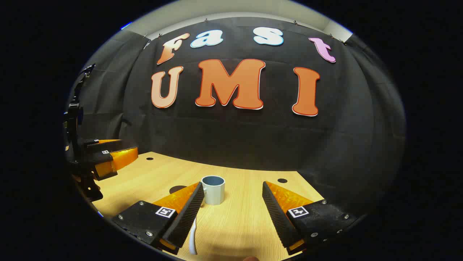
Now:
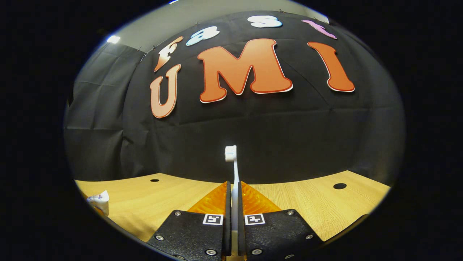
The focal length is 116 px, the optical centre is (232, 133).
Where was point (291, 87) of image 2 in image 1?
[261, 107]
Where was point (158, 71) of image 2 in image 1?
[160, 65]
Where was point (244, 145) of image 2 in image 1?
[221, 139]
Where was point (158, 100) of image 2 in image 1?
[159, 92]
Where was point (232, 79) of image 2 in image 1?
[221, 92]
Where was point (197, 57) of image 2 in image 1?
[198, 65]
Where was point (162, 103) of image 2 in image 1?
[162, 96]
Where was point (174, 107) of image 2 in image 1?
[173, 103]
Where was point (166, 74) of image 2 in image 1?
[169, 72]
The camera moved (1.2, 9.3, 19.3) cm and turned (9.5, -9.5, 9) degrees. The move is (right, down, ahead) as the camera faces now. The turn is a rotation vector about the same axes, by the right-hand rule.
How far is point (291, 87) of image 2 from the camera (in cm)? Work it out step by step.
Match in image 1: (261, 107)
Lens distortion: too large to triangulate
Depth by eye ~ 33.0 cm
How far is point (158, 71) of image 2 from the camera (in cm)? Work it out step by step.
Match in image 1: (160, 65)
Lens distortion: too large to triangulate
Depth by eye ~ 53.9 cm
